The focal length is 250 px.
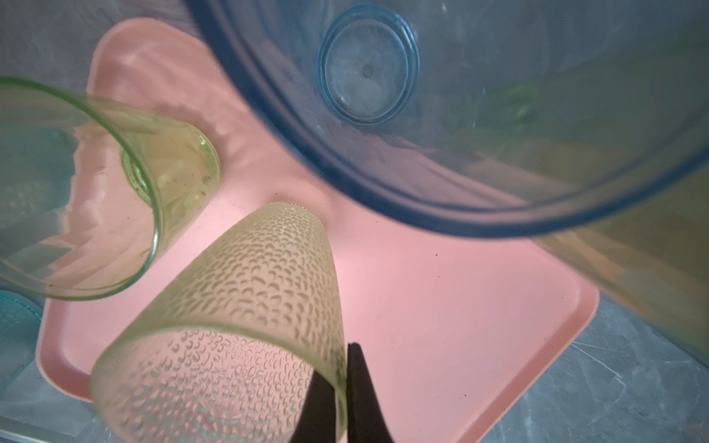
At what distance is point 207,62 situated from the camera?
0.141m

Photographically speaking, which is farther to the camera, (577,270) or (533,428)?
(533,428)

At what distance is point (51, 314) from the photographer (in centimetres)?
17.8

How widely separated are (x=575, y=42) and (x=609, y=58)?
0.088 feet

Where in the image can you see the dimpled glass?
(249, 306)

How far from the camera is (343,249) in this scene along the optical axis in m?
0.185

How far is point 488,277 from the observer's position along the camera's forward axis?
20.2 cm

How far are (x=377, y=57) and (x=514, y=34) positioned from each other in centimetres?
8.6

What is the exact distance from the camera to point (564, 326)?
0.219 m

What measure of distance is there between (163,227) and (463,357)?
0.250m

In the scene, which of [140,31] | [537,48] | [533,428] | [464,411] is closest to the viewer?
[140,31]

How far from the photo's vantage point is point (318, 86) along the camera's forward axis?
0.493 ft

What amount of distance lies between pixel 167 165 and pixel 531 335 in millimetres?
295

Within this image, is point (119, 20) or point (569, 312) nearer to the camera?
point (119, 20)

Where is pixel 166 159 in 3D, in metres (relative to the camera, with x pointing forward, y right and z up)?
(0.098, -0.071, 0.021)

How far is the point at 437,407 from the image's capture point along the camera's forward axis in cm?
24.6

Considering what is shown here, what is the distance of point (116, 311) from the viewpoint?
189mm

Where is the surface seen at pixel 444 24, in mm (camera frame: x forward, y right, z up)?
(147, 58, 106)
